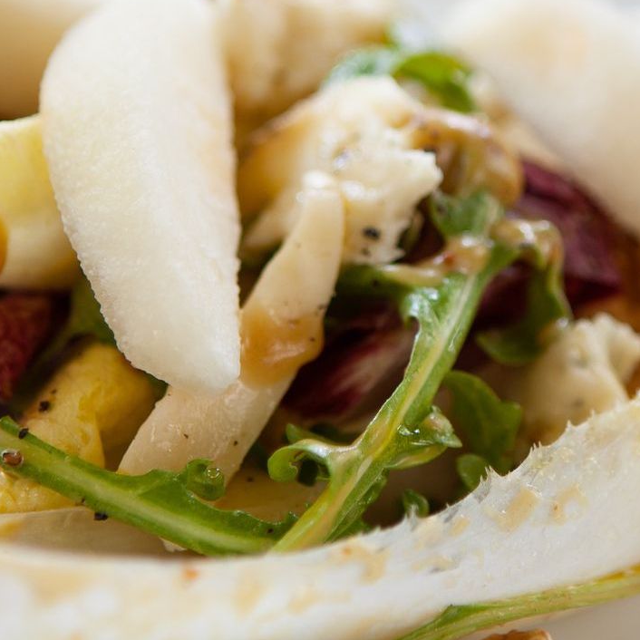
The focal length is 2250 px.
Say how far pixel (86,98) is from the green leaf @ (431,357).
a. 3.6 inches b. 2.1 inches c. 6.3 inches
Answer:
b. 2.1 inches
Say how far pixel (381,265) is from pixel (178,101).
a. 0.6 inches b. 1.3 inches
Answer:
b. 1.3 inches
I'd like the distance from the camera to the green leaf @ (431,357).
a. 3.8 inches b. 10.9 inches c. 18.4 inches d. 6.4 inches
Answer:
b. 10.9 inches
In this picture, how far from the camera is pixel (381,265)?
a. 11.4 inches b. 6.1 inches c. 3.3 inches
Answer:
a. 11.4 inches
